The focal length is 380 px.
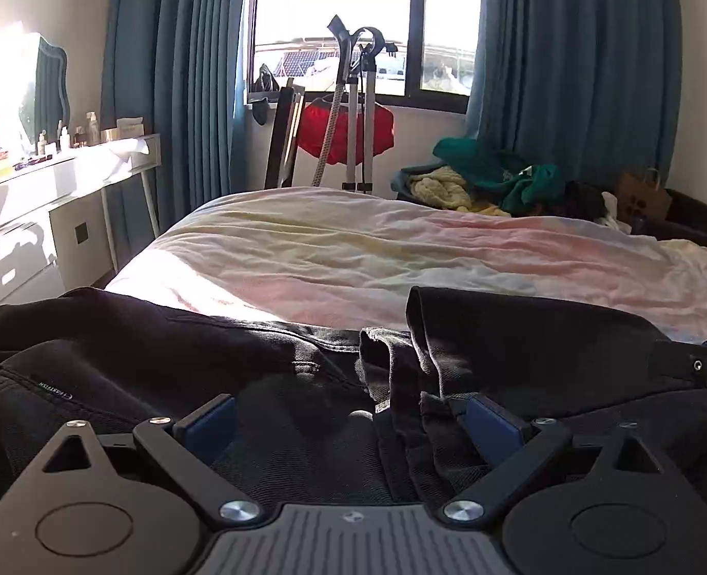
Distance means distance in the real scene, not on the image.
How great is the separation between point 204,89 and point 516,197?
1514 millimetres

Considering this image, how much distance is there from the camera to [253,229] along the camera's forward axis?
573mm

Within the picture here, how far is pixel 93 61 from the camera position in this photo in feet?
4.54

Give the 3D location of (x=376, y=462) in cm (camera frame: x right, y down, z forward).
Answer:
(1.3, 9.6, 19.6)

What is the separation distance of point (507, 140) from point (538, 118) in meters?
0.21

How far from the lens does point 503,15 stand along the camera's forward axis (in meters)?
1.39

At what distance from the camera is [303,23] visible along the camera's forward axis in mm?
1712

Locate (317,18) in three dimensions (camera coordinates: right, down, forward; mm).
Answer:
(-194, -1452, 1695)

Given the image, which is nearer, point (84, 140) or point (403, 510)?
point (403, 510)

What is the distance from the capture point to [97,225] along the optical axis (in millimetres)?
1701

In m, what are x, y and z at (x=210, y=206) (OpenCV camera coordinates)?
(-0.279, -0.161, 0.705)

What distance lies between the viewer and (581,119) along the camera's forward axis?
5.108ft

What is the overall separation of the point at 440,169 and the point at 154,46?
5.256ft

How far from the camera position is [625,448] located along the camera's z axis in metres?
0.07

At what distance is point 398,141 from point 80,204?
165.1 centimetres

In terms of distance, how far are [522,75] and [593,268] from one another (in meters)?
1.41

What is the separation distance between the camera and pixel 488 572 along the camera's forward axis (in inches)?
1.68

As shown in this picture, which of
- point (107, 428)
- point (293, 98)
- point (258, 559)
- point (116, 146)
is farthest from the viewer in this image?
point (116, 146)

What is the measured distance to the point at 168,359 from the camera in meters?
0.24

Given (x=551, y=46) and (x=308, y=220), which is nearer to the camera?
(x=308, y=220)

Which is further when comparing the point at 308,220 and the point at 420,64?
the point at 420,64

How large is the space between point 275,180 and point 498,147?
115.4 centimetres

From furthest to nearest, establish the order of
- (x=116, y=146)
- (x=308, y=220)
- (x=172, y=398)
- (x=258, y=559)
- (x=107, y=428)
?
(x=116, y=146), (x=308, y=220), (x=172, y=398), (x=107, y=428), (x=258, y=559)
